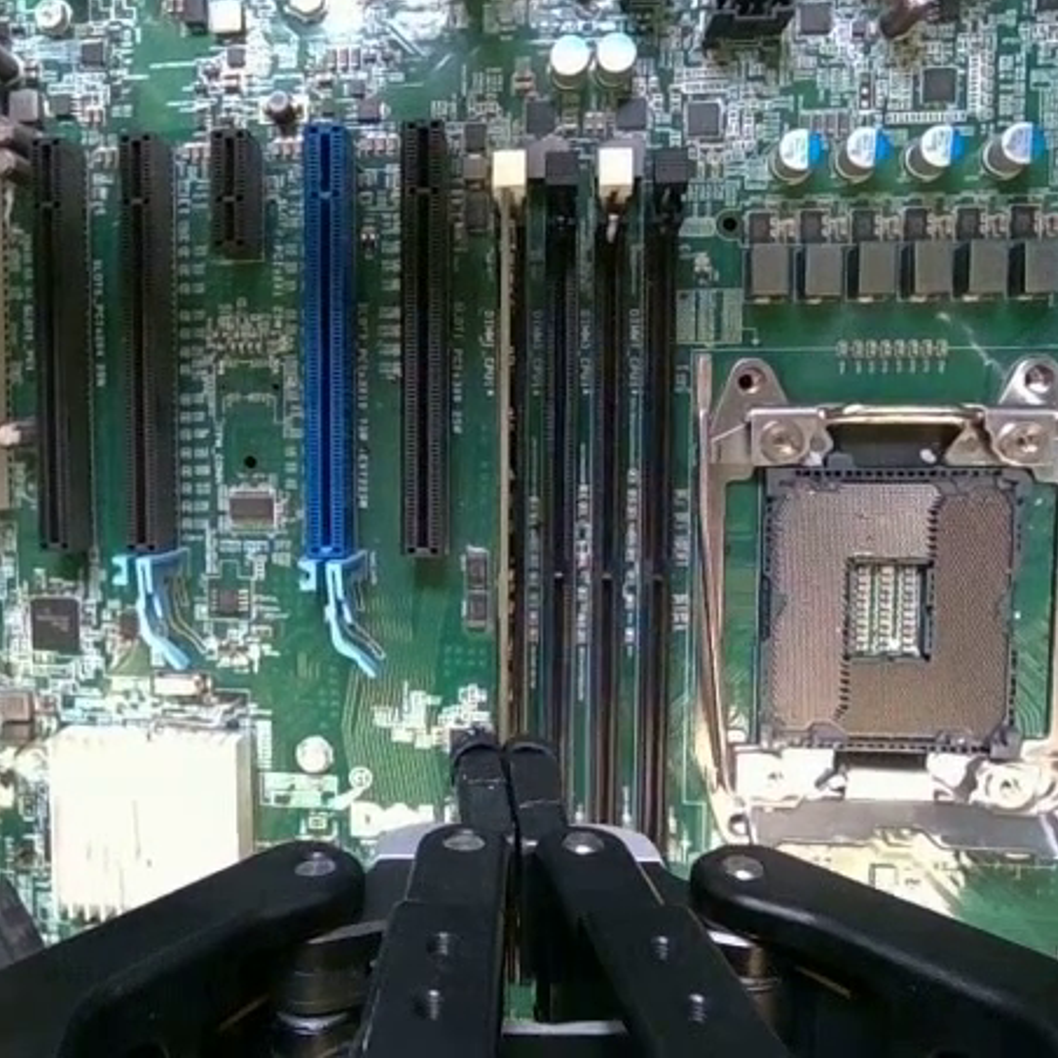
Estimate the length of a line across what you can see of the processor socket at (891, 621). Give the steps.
Real size ≈ 8.5 cm
Opposite edges: (890, 826), (893, 403)
Apparent size = √((893 − 890)² + (826 − 403)²) = 423 px
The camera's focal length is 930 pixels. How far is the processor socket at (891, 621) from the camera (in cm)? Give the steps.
Depth = focal length × real size / apparent size = 930 × 8.5 / 423 = 18.7 cm
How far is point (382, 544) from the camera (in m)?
0.203
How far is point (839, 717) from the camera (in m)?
0.191
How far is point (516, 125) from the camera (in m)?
0.194
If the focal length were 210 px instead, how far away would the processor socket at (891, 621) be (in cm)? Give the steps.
Depth = focal length × real size / apparent size = 210 × 8.5 / 423 = 4.2 cm
